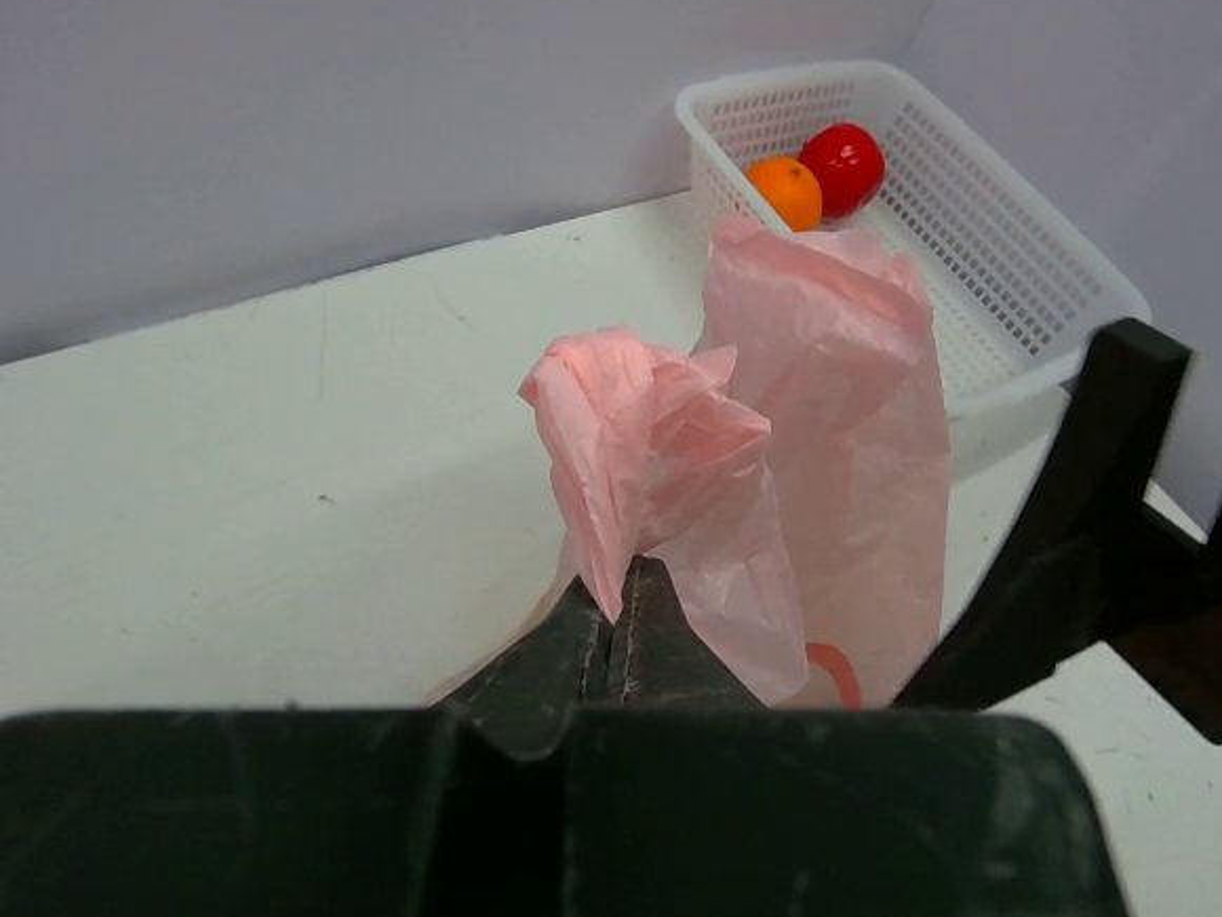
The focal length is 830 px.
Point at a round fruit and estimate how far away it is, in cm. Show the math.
Position in the image: (845, 159)
Edge pixels: (828, 127), (863, 206)
Span in pixels = √((863 - 828)² + (206 - 127)²) = 86 px
Physical span ≈ 7.3 cm
Depth = focal length · physical span / span in pixels = 830 · 7.3 / 86 = 70.5 cm
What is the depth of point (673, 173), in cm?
72.9
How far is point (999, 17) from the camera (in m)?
0.694
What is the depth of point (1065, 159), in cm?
69.4
